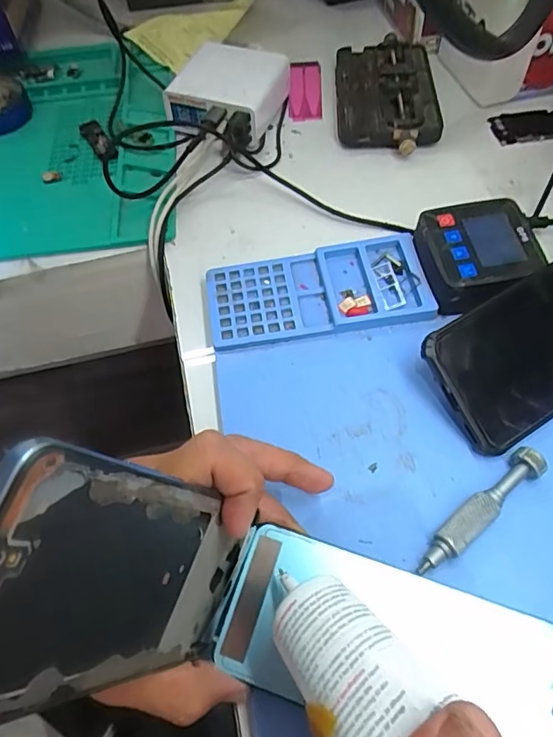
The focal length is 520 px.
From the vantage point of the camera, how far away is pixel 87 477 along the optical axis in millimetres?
143

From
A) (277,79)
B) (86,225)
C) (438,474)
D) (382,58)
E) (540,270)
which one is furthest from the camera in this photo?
(382,58)

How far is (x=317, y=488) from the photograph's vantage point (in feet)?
0.870

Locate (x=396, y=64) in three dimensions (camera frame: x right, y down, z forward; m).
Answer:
(0.117, -0.298, 0.508)

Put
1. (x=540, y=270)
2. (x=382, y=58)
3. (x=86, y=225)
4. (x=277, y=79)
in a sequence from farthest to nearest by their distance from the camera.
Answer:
(x=382, y=58) > (x=277, y=79) > (x=86, y=225) > (x=540, y=270)

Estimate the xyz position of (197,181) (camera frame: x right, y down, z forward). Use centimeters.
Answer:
(-6.5, -15.2, 42.3)

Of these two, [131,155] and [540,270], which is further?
[131,155]

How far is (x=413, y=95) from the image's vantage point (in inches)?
18.69

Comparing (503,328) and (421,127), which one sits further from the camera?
(421,127)

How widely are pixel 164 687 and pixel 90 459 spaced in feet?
0.426

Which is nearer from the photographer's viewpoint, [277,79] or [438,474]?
[438,474]

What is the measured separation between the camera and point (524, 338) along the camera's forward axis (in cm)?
31.0

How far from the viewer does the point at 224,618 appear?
0.248m

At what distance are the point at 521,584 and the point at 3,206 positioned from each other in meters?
0.467

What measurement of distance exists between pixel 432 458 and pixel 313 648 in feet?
0.457

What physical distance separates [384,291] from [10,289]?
0.948 ft

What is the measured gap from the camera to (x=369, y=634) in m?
0.192

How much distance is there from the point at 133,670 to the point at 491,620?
16.2 cm

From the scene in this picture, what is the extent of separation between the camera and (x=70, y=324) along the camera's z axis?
46.1 centimetres

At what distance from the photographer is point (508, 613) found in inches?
9.60

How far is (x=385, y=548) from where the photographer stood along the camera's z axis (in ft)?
0.898

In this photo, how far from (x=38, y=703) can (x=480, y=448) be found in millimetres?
239

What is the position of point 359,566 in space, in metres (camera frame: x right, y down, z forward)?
(0.041, 0.098, 0.258)
